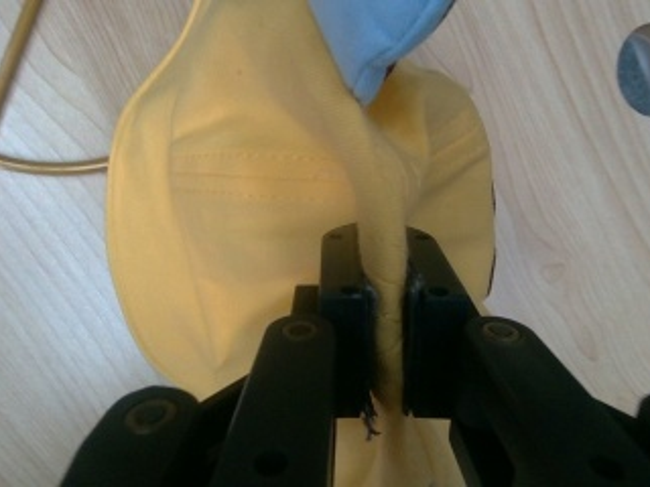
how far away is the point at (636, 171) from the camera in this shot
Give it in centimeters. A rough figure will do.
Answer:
Depth: 24 cm.
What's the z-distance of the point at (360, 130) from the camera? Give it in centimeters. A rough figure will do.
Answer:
9 cm, roughly.
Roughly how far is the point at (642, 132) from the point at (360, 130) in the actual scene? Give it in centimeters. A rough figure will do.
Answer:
Somewhere around 23 cm.
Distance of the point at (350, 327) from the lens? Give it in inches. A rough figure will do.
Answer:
3 in or so.
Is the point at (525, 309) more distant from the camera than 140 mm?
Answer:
Yes.
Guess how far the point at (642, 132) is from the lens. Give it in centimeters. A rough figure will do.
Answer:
Somewhere near 24 cm.
